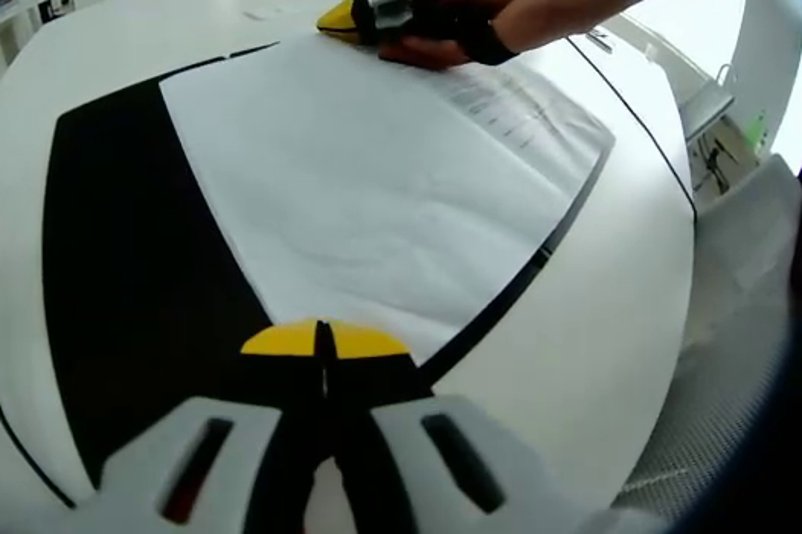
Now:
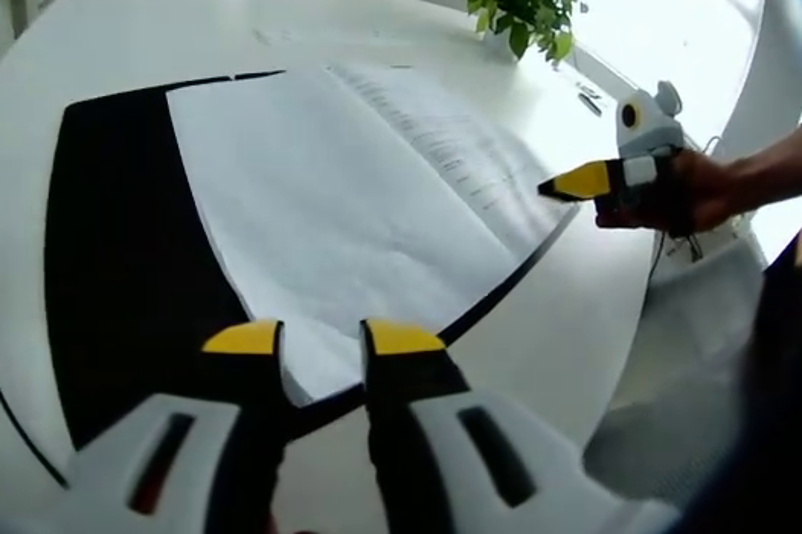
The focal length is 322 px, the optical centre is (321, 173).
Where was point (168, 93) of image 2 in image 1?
[162, 83]
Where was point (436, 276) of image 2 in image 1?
[486, 226]
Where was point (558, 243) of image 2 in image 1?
[604, 174]
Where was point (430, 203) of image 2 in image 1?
[463, 147]
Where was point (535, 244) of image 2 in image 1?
[583, 178]
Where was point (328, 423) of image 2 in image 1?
hidden
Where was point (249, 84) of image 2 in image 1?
[245, 60]
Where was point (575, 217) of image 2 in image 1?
[614, 146]
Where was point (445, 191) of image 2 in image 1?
[477, 133]
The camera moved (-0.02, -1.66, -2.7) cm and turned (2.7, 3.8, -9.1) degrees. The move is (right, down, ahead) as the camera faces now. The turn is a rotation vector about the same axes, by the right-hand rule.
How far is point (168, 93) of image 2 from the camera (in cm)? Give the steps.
Same point in image 1: (162, 83)
Lens distortion: too large to triangulate
Depth ≈ 28.9 cm
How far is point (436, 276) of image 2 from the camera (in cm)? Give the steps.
Same point in image 1: (486, 226)
Lens distortion: too large to triangulate
Depth ≈ 18.8 cm
